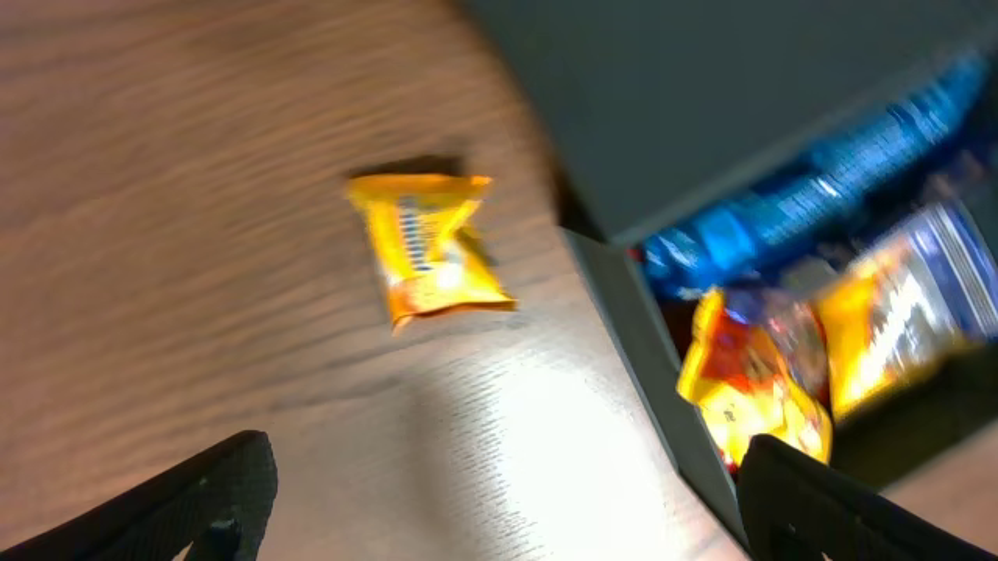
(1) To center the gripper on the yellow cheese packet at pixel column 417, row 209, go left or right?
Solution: left
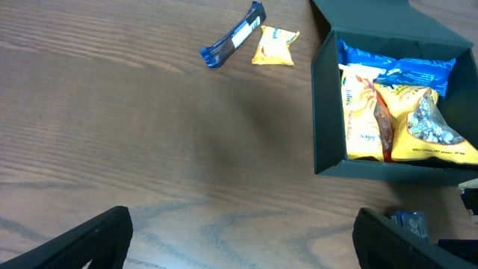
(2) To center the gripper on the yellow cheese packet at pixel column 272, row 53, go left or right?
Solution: right
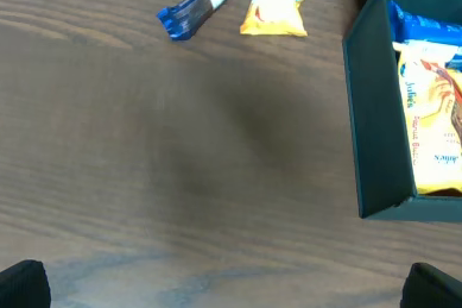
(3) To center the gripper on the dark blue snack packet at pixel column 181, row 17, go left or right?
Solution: left
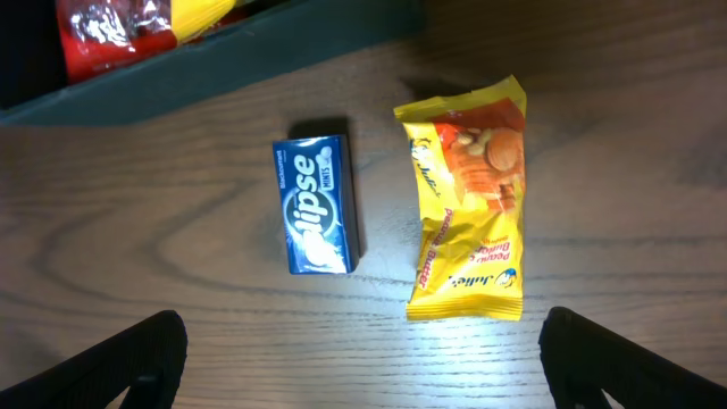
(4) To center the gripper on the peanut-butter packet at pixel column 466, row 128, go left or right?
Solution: right
